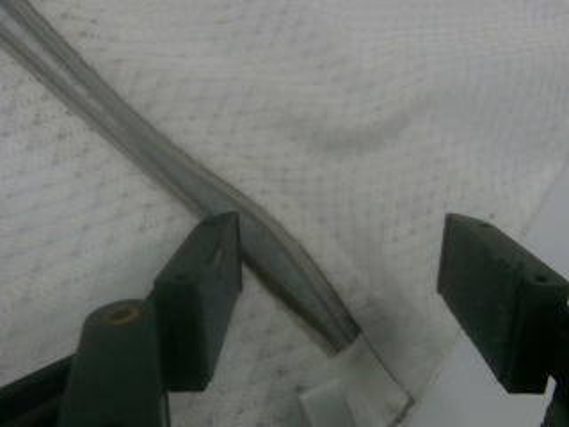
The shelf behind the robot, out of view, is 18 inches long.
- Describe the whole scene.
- A pale, textured fabric item with a grey zipper running diagonally across it fills most of the view. Two dark gripper fingers reach in from the lower left and the right, and a plain light surface shows at the lower right.
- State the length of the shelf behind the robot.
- 18 inches
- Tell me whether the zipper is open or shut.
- The zipper is open, with a gap between its two rows of teeth.
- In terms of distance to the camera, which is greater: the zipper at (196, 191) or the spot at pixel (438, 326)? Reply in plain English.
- The spot at pixel (438, 326), by depth.
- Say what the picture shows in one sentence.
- The picture shows a close view of whitish textured fabric with a grey zipper, seen between the dark fingers of a gripper.
